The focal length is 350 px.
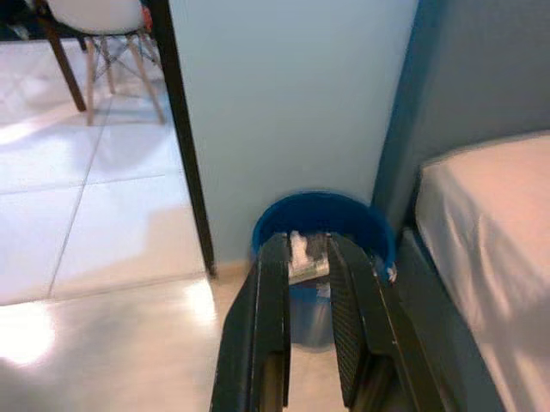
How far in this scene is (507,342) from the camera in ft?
2.01

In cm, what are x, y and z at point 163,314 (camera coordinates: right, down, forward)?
(-30.8, 31.2, 96.6)

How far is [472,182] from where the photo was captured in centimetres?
70.9

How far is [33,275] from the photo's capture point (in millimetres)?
1027

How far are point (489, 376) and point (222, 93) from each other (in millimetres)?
770

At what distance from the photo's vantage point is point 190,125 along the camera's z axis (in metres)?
0.73

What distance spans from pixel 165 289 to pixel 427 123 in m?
0.83

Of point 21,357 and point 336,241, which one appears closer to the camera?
point 336,241

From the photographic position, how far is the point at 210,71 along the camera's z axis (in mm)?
665

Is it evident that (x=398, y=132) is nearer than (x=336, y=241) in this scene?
No

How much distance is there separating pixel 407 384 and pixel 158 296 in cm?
104.5

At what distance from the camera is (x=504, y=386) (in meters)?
0.62

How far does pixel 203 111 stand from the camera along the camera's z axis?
0.72 meters

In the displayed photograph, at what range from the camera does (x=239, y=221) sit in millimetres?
945

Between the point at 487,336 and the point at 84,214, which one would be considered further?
the point at 84,214

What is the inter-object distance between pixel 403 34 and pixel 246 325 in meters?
0.77

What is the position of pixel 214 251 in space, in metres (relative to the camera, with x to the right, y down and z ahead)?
(-0.170, 0.138, 0.981)

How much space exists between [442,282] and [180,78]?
2.404ft

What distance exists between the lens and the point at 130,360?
2.880ft

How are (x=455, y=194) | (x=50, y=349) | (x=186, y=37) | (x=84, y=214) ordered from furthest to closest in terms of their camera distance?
(x=84, y=214) → (x=50, y=349) → (x=455, y=194) → (x=186, y=37)

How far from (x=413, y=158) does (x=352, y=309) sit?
0.80 meters

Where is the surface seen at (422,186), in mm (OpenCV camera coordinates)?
(354, -37, 838)

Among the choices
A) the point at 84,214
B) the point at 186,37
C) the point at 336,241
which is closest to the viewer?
the point at 336,241
